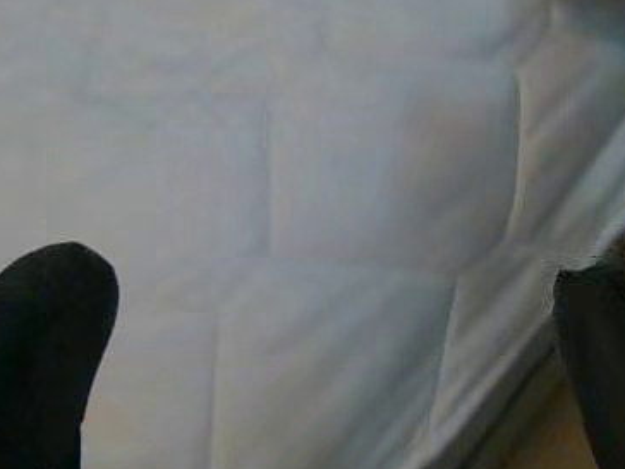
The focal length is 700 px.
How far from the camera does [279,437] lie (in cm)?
28.0

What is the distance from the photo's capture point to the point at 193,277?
290 mm

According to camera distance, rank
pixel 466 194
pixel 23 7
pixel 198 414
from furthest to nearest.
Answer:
pixel 23 7 > pixel 466 194 > pixel 198 414

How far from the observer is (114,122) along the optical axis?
0.332 meters

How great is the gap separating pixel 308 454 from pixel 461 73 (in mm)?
183

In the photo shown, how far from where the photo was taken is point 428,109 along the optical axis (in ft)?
1.054

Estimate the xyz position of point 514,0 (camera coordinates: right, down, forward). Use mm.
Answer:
(96, -112, 340)

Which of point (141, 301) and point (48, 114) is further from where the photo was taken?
point (48, 114)

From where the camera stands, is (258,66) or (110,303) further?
(258,66)

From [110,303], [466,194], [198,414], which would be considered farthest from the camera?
[466,194]

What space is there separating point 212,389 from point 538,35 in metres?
0.222

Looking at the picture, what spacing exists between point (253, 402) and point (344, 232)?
0.080 m

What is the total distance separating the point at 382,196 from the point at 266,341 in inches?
3.16

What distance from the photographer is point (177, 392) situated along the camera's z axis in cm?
27.4

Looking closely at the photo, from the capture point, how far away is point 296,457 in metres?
0.282

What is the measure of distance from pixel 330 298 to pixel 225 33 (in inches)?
5.80

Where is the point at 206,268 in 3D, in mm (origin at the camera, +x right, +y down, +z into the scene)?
(-44, 14, 292)

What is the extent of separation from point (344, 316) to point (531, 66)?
0.150 metres

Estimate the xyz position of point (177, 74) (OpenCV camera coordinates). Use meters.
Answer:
(-0.066, -0.078, 0.341)

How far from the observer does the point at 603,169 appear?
0.358 meters

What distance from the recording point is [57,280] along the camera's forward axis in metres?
0.086

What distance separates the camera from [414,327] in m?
0.306

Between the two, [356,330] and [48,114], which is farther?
[48,114]
